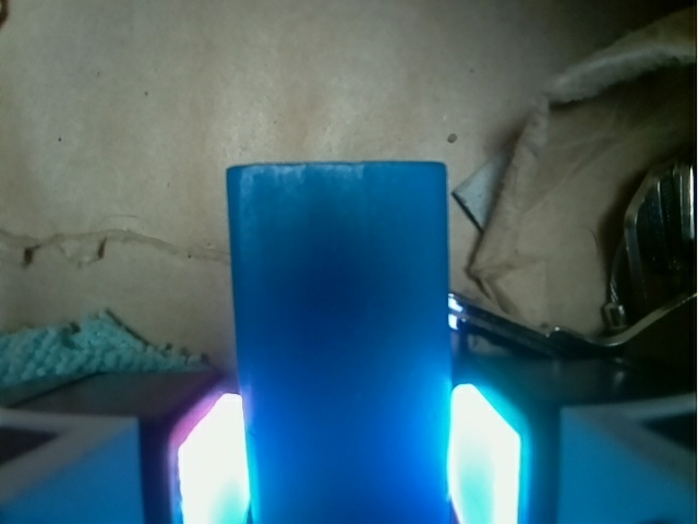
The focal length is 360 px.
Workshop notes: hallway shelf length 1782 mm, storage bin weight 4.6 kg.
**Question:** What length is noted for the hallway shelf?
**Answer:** 1782 mm

**Question:** How much distance lies between the point at [339, 349] and pixel [164, 238], point to point? No need to be exact.
**Answer:** ~4 cm

**Question:** I want to know how far pixel [93, 317] is from the camera. No need to be exact.
**Answer:** ~6 cm

**Question:** Estimate the camera's range to pixel [167, 213]. No need to be exact.
**Answer:** ~6 cm

**Question:** Give me the range from the camera to the point at [339, 349]. No need to be exact.
**Answer:** ~5 cm

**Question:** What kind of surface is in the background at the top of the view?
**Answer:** A plain tan or beige surface

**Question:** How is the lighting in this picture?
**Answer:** It is dim overall, with bright overexposed glare near the bottom on both sides of the middle.

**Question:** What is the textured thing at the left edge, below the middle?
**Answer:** A piece of teal, bumpy cloth-like material

